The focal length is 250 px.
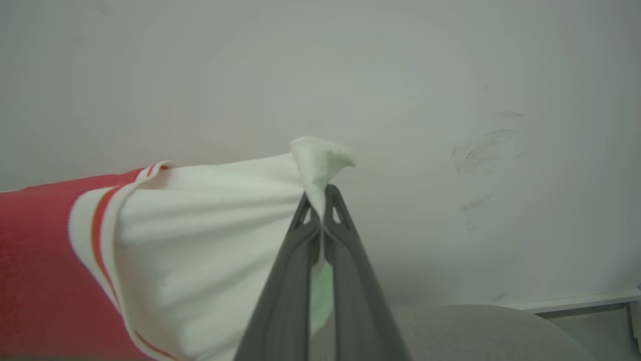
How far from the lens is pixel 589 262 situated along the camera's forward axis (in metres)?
0.483

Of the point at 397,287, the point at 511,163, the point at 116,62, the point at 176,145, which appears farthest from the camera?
the point at 397,287

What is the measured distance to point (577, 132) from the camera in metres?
0.326

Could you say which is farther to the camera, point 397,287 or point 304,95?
point 397,287

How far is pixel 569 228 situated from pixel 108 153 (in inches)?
29.47

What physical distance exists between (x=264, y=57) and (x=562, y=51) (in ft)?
1.126

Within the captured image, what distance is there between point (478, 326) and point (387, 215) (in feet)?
0.575

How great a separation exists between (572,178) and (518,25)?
27.3cm

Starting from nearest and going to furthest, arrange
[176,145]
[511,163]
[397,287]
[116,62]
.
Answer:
1. [116,62]
2. [176,145]
3. [511,163]
4. [397,287]

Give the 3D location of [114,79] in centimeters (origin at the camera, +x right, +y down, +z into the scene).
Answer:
(-22.4, -10.6, 25.8)

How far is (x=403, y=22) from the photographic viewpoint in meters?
0.248

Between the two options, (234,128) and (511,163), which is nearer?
(234,128)

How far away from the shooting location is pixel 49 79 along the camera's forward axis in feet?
0.824

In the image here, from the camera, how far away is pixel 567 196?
386mm

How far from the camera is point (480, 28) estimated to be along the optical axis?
0.254m

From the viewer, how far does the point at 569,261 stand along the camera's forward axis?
474 millimetres

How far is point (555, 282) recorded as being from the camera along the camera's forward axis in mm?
497

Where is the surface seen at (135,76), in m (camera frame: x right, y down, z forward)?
(-0.199, -0.109, 0.258)

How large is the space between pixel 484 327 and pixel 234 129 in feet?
1.161

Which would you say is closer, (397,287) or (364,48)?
(364,48)

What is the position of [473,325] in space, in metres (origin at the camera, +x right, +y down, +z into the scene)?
(0.164, 0.157, 0.251)

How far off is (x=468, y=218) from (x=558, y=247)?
24.1 centimetres

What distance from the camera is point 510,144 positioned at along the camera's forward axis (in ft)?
1.078
